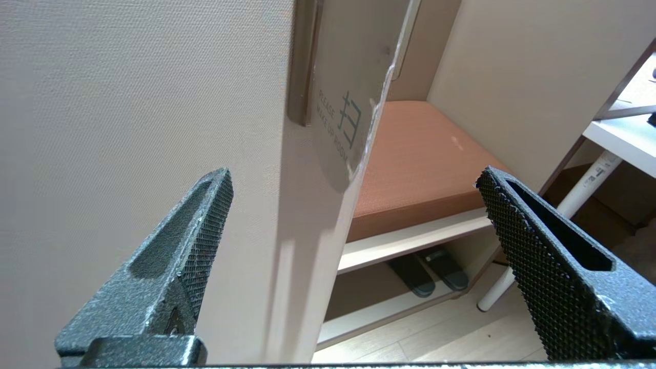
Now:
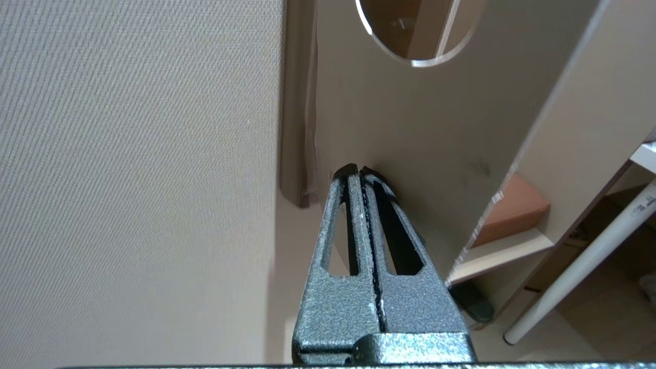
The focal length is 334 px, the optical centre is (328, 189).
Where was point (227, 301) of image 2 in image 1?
[240, 215]
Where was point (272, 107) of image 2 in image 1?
[284, 48]
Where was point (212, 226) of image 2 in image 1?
[235, 143]
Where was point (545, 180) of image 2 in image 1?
[513, 156]
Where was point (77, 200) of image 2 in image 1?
[146, 107]
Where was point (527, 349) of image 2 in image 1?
[497, 315]
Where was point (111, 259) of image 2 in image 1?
[161, 161]
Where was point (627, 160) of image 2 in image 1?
[580, 135]
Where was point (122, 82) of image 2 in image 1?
[188, 19]
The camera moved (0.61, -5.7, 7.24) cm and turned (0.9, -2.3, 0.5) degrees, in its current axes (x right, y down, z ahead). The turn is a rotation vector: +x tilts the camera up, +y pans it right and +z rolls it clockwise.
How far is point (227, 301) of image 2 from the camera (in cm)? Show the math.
Same point in image 1: (240, 215)
Lens distortion: small
Without the rotation = (240, 215) rotated by (-0.9, 2.3, -0.5) degrees = (254, 221)
Parallax in y = 221 − 301 = -80 px
Pixels from centre = 221 − 189 = 32 px
Depth = (focal length × move down − pixels from centre × move ahead) / parallax = (334 × (-5.7) − 32 × 7.24) / (-80) = (-1903.8 − 231.68) / (-80) = -2135.48 / (-80) = 26.7 cm
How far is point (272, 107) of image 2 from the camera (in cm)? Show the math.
Same point in image 1: (284, 48)
Lens distortion: small
Without the rotation = (284, 48) rotated by (-0.9, 2.3, -0.5) degrees = (297, 55)
Parallax in y = 55 − 107 = -52 px
Pixels from centre = 55 − 189 = -134 px
Depth = (focal length × move down − pixels from centre × move ahead) / parallax = (334 × (-5.7) − (-134) × 7.24) / (-52) = (-1903.8 − (-970.16)) / (-52) = -933.64 / (-52) = 18.0 cm
